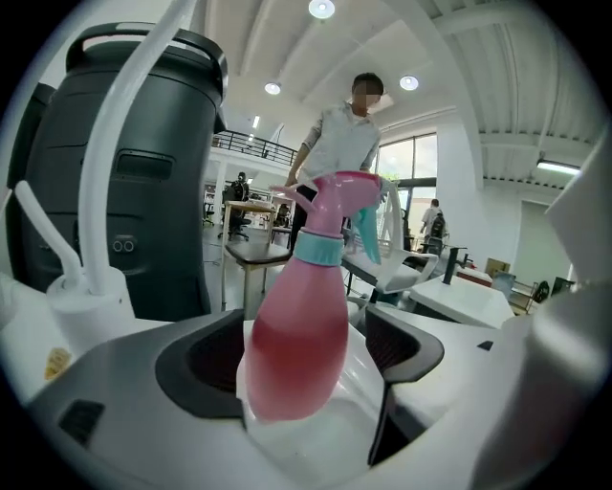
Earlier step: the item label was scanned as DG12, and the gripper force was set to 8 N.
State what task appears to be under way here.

A gripper seems to be picking up or holding a spray bottle.

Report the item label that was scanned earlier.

DG12

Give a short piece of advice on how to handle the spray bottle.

Grip it gently around the body and keep it upright, without pressing the trigger.

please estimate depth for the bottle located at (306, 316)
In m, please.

0.09

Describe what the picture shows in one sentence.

A fisheye view shows a pink spray bottle with a teal collar and trigger between gripper jaws, with a person standing behind it in a bright, white-walled workspace with chairs and tables.

